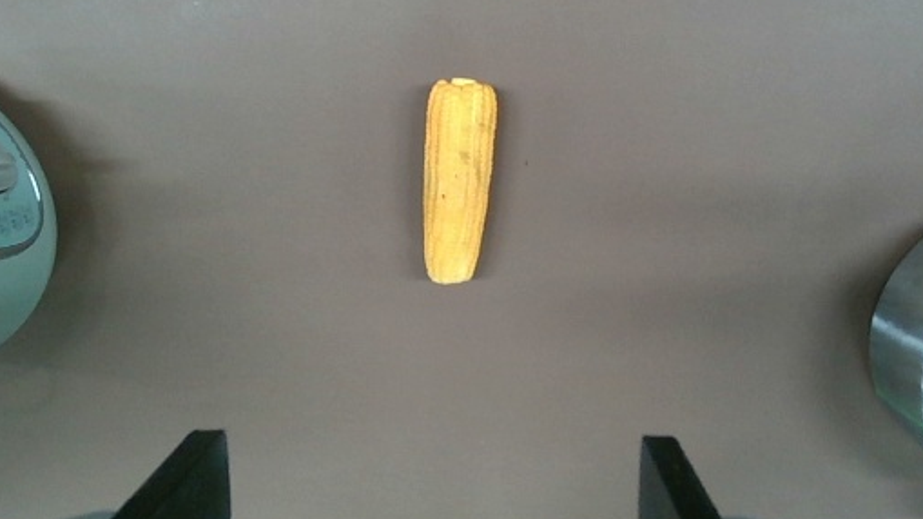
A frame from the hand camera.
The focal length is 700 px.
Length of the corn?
6.0 inches.

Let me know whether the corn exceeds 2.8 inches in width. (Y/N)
N.

